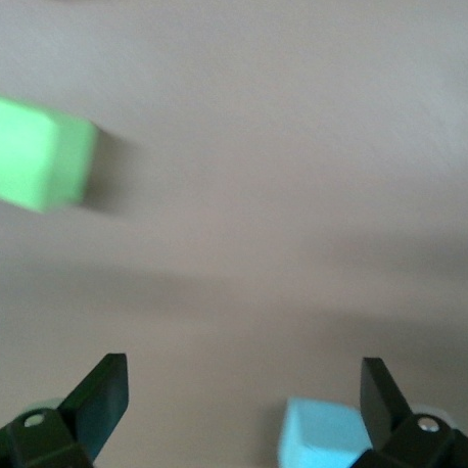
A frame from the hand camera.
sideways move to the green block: left by 14.3 cm
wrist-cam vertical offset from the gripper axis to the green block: up by 10.0 cm
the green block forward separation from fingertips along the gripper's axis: 8.6 cm
